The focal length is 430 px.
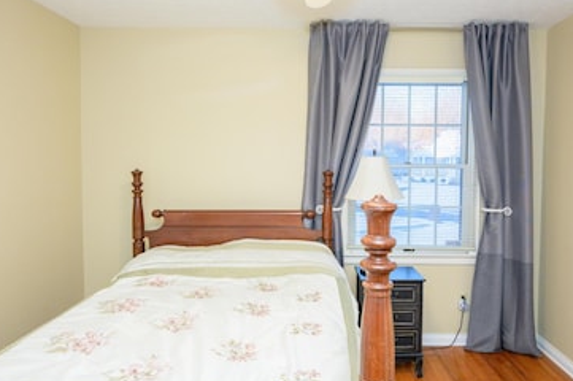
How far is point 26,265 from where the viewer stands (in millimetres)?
2752

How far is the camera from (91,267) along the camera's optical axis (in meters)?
3.38

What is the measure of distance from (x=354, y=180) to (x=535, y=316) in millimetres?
1824

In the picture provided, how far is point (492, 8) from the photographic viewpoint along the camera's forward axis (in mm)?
2756

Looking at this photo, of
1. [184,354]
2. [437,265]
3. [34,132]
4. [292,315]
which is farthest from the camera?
[437,265]

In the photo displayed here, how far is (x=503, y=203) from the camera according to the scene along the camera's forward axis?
311 cm

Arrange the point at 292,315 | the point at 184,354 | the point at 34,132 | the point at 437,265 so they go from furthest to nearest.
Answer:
the point at 437,265, the point at 34,132, the point at 292,315, the point at 184,354

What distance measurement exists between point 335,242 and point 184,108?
151cm

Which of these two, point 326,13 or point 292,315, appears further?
point 326,13

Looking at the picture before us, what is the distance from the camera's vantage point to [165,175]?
331 cm

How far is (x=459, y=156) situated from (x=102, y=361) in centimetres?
283

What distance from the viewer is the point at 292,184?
330 centimetres

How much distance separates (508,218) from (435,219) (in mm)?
515

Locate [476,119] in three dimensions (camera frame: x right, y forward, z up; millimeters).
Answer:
(1384, 3086, 516)

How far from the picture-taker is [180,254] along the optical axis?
2.82 metres

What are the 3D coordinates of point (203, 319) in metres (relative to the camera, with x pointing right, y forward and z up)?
(-0.35, 1.89, -0.55)

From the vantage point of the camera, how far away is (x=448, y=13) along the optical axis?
9.37 feet

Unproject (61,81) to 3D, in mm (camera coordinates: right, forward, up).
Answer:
(-1580, 3056, 769)

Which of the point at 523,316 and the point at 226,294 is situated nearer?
the point at 226,294

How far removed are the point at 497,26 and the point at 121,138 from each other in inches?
113

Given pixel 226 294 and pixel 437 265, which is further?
pixel 437 265

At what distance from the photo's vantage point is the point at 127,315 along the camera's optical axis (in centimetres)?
193

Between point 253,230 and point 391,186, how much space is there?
1064mm
